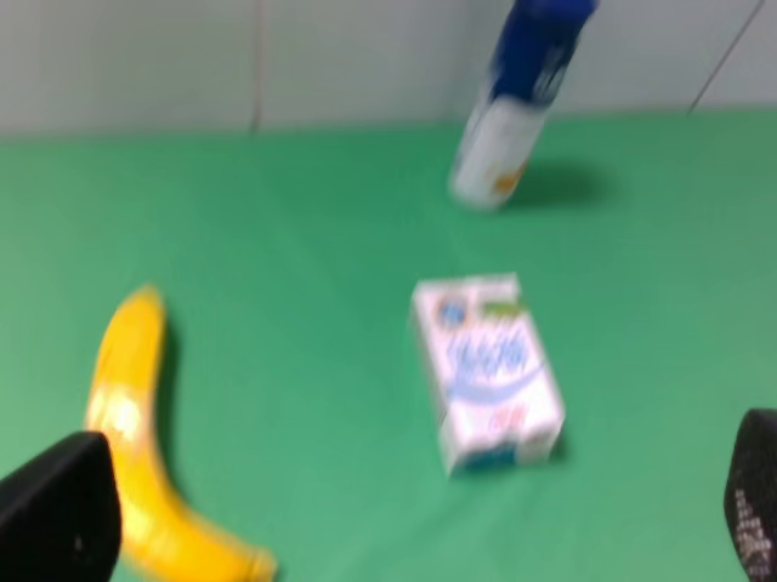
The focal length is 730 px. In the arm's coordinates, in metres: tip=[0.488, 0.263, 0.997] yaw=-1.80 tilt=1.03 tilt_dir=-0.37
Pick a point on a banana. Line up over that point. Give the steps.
Banana: pixel (143, 455)
Spot straight below the gripper: below the image
Offset right in the image ~ -0.069 m
Offset up in the image ~ 0.094 m
Image right, in the arm's axes = (cos(yaw), sin(yaw)) = (cos(-1.80), sin(-1.80)) = (-0.227, -0.974)
Image up, in the arm's axes = (-sin(yaw), cos(yaw)) = (0.974, -0.227)
Move = offset right * image right + offset up * image up = -0.069 * (-0.227, -0.974) + 0.094 * (0.974, -0.227) = (0.107, 0.046) m
Target = tip + move = (0.488, 0.263) + (0.107, 0.046) = (0.595, 0.309) m
Length of the move = sqrt(0.107**2 + 0.046**2) = 0.116 m
Lined up to begin with (within 0.02 m)? 0.116 >= 0.02, so no
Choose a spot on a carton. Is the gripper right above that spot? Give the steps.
Carton: pixel (488, 374)
Spot straight below the gripper: below the image
Offset right in the image ~ 0.100 m
Offset up in the image ~ 0.144 m
Image right, in the arm's axes = (cos(yaw), sin(yaw)) = (cos(-1.80), sin(-1.80)) = (-0.227, -0.974)
Image up, in the arm's axes = (-sin(yaw), cos(yaw)) = (0.974, -0.227)
Move = offset right * image right + offset up * image up = 0.100 * (-0.227, -0.974) + 0.144 * (0.974, -0.227) = (0.118, -0.130) m
Target = tip + move = (0.488, 0.263) + (0.118, -0.130) = (0.606, 0.133) m
Length of the move = sqrt(0.118**2 + (-0.130)**2) = 0.176 m
Lined up (within 0.02 m)? 0.176 >= 0.02, so no
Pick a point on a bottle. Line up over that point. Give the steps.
Bottle: pixel (515, 104)
Spot straight below the gripper: below the image
Offset right in the image ~ 0.113 m
Offset up in the image ~ 0.304 m
Image right, in the arm's axes = (cos(yaw), sin(yaw)) = (cos(-1.80), sin(-1.80)) = (-0.227, -0.974)
Image up, in the arm's axes = (-sin(yaw), cos(yaw)) = (0.974, -0.227)
Move = offset right * image right + offset up * image up = 0.113 * (-0.227, -0.974) + 0.304 * (0.974, -0.227) = (0.270, -0.179) m
Target = tip + move = (0.488, 0.263) + (0.270, -0.179) = (0.758, 0.084) m
Length of the move = sqrt(0.270**2 + (-0.179)**2) = 0.324 m
Lined up to begin with (within 0.02 m)? 0.324 >= 0.02, so no
